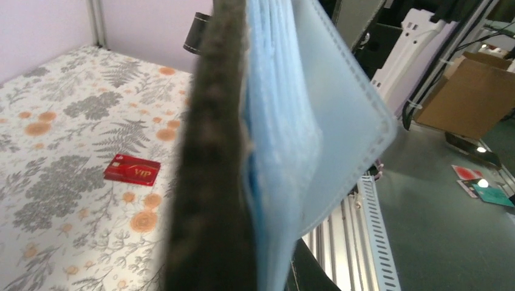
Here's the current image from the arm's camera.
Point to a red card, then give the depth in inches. (132, 169), 19.1 inches
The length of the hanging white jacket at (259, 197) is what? I can't find the hanging white jacket in this picture.
